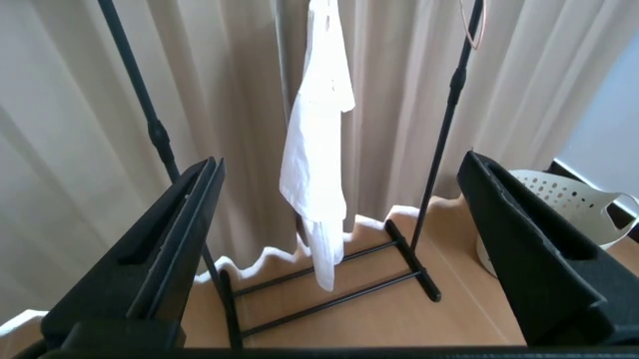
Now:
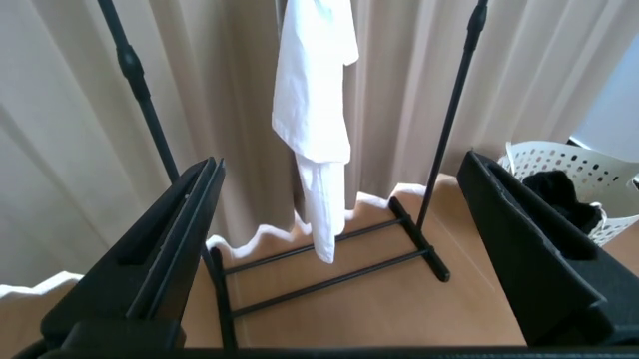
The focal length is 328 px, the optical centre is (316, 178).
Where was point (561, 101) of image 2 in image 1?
[545, 128]
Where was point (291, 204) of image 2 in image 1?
[293, 228]
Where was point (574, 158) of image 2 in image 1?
[555, 185]
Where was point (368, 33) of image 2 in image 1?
[363, 81]
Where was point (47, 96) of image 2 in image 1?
[78, 149]
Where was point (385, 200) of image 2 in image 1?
[382, 223]
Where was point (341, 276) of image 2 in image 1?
[341, 297]
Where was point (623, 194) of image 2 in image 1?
[598, 221]
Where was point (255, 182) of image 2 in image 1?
[260, 212]
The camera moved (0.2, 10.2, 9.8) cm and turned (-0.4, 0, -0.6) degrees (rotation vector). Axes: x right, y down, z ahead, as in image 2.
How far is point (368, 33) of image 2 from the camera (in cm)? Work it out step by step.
Match in image 1: (363, 81)
Lens distortion: small
Without the rotation = (363, 81) rotated by (0.4, 0, 0.6) degrees = (364, 79)
Parallax in y = 79 − 33 = 46 px
Pixels from centre = 79 − 178 = -99 px
Depth = (focal length × move down − pixels from centre × move ahead) / parallax = (328 × 10.2 − (-99) × 9.8) / 46 = (3345.6 − (-970.2)) / 46 = 4315.8 / 46 = 93.8 cm
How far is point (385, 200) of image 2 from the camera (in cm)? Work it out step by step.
Match in image 1: (382, 223)
Lens distortion: small
Without the rotation = (382, 223) rotated by (0.4, 0, 0.6) degrees = (381, 221)
Parallax in y = 221 − 200 = 21 px
Pixels from centre = 221 − 178 = 43 px
Depth = (focal length × move down − pixels from centre × move ahead) / parallax = (328 × 10.2 − 43 × 9.8) / 21 = (3345.6 − 421.4) / 21 = 2924.2 / 21 = 139.2 cm
